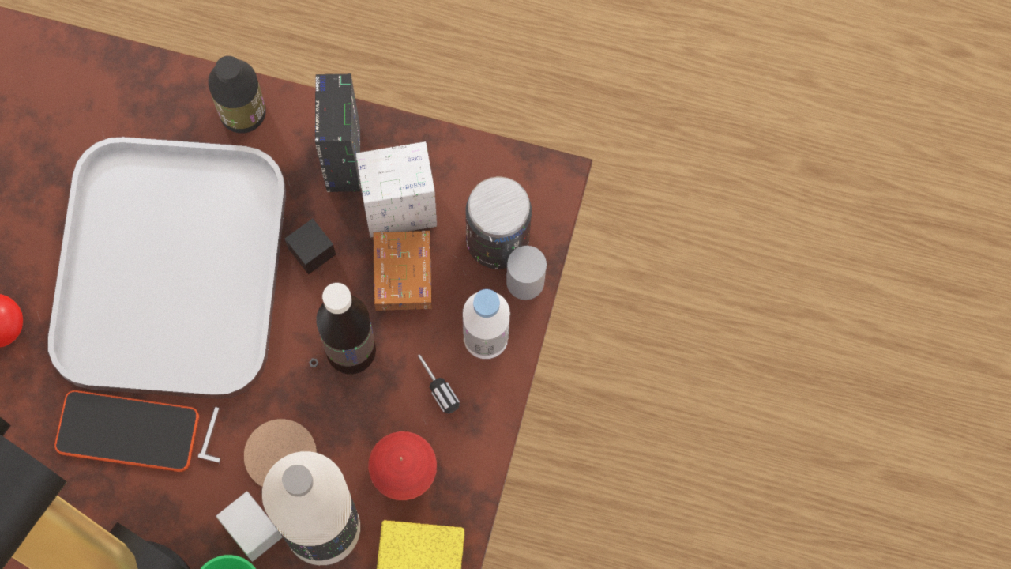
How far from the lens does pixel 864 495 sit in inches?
115.08

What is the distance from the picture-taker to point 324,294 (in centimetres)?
191.6

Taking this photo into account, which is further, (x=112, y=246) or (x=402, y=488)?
(x=112, y=246)

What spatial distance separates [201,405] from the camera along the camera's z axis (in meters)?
2.114

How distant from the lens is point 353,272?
2.165 m

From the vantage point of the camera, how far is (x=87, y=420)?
6.885 feet

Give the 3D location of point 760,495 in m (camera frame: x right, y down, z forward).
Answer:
(0.419, 0.348, 2.920)

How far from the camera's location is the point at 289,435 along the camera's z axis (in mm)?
2102

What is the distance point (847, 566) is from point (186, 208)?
4.286 ft

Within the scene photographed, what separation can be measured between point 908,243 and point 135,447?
4.938 ft

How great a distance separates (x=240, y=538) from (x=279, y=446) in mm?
131

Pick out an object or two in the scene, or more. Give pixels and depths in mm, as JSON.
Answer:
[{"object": "box", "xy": [397, 188], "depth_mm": 2060}, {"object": "cylinder", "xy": [526, 272], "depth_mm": 2094}]

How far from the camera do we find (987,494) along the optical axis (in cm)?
292.7

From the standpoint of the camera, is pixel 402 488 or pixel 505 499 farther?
pixel 505 499

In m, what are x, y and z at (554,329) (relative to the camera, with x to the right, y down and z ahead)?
(0.082, 0.075, 2.996)

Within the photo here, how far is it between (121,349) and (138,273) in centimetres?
9.6

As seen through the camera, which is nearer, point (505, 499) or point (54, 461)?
point (54, 461)

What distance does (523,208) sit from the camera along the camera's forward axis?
205.3 centimetres
